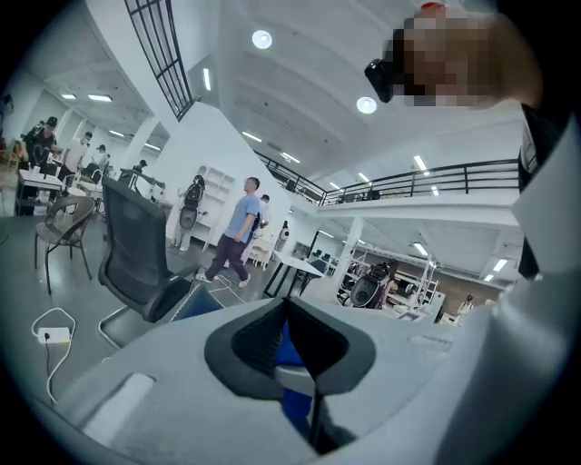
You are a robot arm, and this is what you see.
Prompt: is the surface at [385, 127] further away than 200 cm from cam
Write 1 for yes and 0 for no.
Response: 1

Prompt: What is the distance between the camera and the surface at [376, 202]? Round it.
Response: The estimated depth of the surface at [376, 202] from the camera is 337 cm.

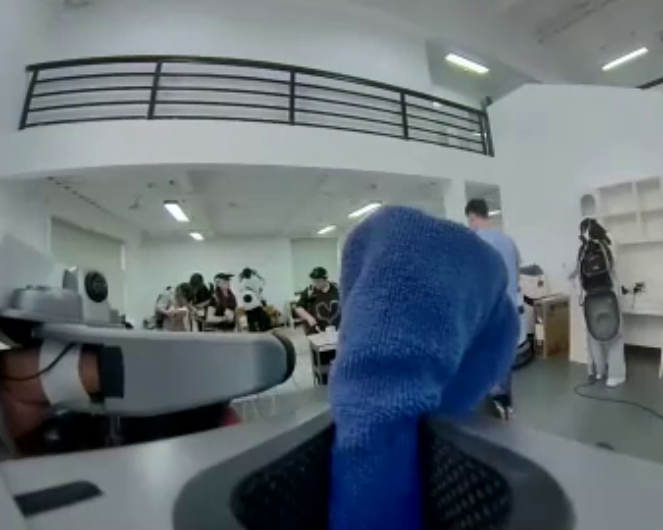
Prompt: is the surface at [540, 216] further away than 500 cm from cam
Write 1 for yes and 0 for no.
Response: 0

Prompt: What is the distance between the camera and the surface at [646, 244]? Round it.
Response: The estimated depth of the surface at [646, 244] from the camera is 200 cm.

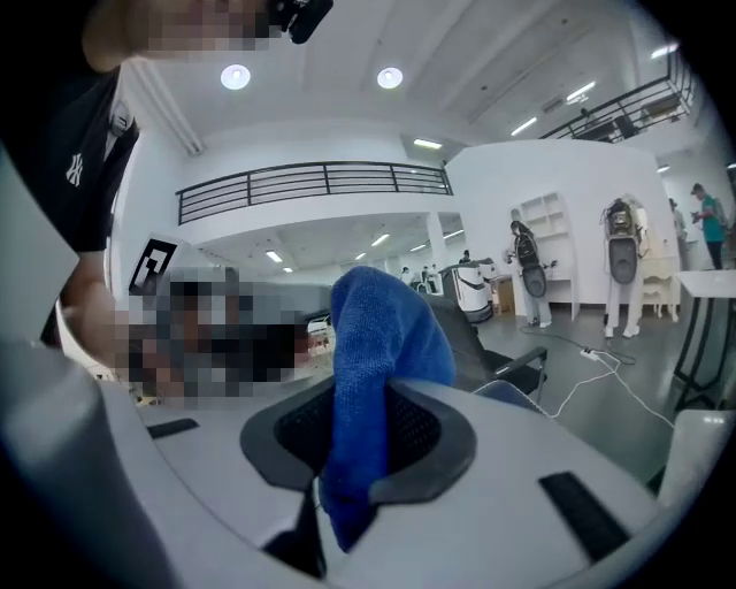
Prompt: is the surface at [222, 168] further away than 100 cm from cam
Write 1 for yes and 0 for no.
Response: 1

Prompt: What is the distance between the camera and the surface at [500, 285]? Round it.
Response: The estimated depth of the surface at [500, 285] from the camera is 279 cm.

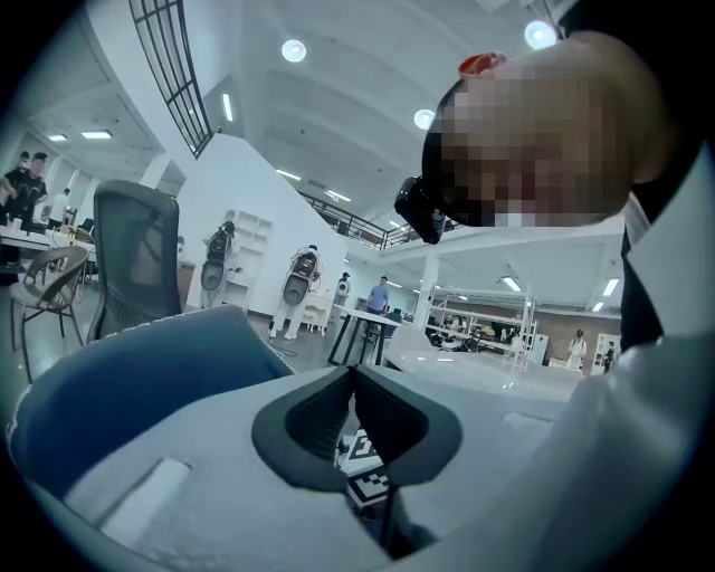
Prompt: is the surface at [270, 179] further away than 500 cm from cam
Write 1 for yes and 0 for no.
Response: 0

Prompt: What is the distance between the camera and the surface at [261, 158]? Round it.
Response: The estimated depth of the surface at [261, 158] from the camera is 303 cm.

